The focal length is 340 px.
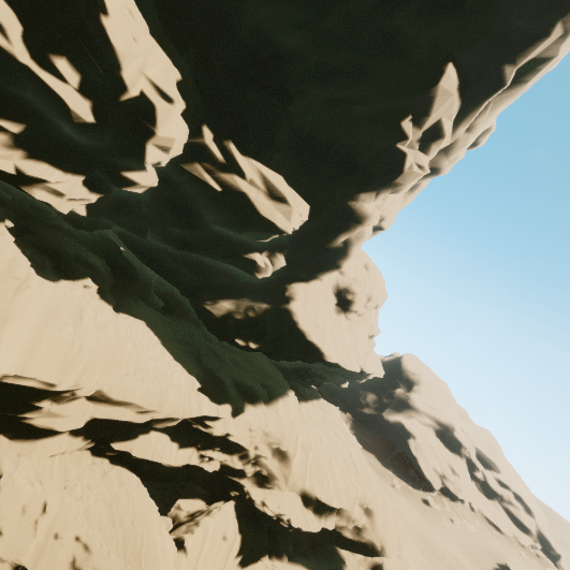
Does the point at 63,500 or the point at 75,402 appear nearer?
the point at 63,500

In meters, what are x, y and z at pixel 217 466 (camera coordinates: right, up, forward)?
(-3.83, -10.10, 19.83)

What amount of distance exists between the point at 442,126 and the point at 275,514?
78.4 feet

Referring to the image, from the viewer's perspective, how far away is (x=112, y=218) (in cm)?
1706

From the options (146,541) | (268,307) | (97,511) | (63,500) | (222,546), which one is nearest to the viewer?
(63,500)

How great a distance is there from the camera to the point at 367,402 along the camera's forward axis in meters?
78.2

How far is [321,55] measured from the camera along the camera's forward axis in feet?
50.3

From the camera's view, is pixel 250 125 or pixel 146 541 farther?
pixel 250 125

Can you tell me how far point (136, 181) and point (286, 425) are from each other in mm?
18146

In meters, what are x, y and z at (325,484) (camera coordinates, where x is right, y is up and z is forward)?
(2.62, -12.96, 23.37)

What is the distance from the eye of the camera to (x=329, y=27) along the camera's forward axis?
1457 centimetres

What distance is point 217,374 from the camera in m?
21.5

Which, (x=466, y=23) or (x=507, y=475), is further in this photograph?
(x=507, y=475)

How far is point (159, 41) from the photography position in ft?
37.3

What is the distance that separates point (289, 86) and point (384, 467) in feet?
202

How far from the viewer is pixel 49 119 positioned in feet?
32.1

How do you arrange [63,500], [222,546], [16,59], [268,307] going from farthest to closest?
[268,307] → [222,546] → [63,500] → [16,59]

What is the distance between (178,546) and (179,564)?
0.62 metres

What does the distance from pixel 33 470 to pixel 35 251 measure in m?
8.14

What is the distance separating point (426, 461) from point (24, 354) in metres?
66.7

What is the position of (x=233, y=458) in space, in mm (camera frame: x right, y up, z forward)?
(-3033, -10029, 20548)

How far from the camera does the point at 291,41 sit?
15.2m

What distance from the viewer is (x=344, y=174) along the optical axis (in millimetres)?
18915
